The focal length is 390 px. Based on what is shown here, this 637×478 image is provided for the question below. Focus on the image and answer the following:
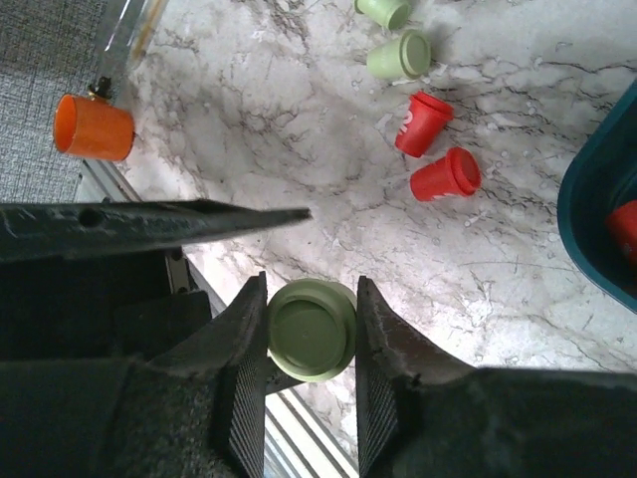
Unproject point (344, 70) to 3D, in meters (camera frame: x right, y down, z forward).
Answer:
(0.022, -0.159, 0.361)

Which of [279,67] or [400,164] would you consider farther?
[279,67]

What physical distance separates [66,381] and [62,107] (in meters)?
0.680

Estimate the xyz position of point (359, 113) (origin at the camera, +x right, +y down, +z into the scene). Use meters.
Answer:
(0.035, -0.115, 0.350)

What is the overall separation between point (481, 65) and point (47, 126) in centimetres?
68.5

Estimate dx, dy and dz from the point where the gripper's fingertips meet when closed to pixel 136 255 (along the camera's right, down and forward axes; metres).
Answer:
(-0.084, -0.011, 0.041)

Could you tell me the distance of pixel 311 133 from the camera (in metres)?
0.384

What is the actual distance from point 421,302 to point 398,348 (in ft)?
0.784

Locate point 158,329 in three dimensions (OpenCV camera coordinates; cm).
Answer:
(-7.5, 4.1, 18.1)

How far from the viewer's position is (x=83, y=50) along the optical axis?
625 millimetres

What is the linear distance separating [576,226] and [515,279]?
0.076m

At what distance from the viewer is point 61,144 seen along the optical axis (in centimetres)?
57.3

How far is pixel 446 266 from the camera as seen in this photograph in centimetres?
30.0

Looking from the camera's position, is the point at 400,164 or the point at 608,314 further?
the point at 400,164

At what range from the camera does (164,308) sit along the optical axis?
0.185m

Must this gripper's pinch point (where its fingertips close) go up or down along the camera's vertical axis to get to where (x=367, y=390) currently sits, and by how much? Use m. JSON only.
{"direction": "down", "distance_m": 0.026}

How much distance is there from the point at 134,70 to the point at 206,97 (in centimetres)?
20.5

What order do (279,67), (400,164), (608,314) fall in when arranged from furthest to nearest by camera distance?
(279,67) → (400,164) → (608,314)

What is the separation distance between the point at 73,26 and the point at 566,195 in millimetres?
721

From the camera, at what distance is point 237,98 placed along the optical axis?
1.486ft

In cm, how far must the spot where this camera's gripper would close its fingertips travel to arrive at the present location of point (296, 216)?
3.0

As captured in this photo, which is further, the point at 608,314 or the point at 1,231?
the point at 608,314

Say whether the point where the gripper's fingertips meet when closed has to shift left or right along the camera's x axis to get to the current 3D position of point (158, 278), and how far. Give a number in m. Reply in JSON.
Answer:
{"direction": "left", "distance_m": 0.076}

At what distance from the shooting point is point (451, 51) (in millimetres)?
300

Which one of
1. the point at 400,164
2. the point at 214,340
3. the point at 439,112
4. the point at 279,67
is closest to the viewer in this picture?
the point at 214,340

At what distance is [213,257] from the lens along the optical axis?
18.64 inches

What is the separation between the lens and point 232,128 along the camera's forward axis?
0.457 meters
